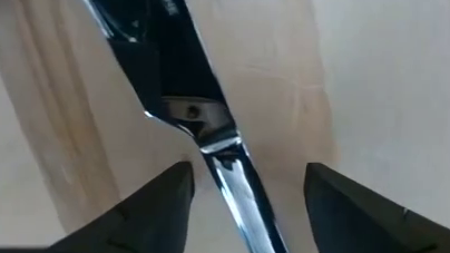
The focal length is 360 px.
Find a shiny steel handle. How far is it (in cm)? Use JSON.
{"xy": [227, 158], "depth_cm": 10.6}
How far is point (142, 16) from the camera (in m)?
0.08
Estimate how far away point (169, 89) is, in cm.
9.0
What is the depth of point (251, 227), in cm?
11.3
